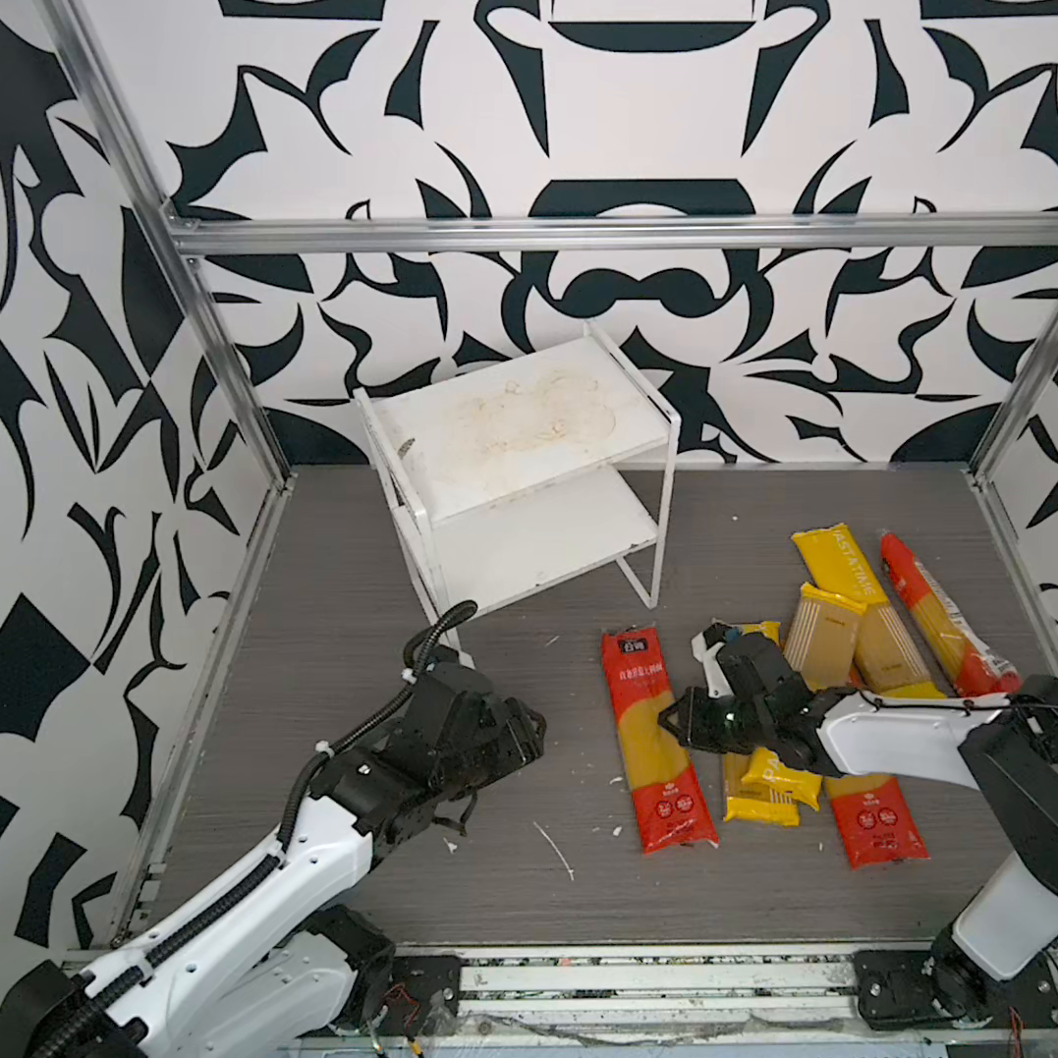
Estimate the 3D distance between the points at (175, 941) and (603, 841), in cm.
49.8
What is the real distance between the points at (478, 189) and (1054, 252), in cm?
76.8
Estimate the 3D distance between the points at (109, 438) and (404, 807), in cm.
60.5
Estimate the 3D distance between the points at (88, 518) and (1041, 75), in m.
1.177
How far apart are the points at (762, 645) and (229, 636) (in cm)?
79.5
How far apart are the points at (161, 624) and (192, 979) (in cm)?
64.1
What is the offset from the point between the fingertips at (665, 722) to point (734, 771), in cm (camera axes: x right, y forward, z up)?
7.8, -4.8, -4.7
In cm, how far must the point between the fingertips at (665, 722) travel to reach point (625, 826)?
13.6
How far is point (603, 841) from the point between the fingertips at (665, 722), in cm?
16.0
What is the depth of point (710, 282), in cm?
103.9
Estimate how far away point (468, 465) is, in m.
0.779
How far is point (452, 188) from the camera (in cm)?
92.6
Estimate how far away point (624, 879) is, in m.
0.837
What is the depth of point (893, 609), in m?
1.043
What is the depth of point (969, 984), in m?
0.659
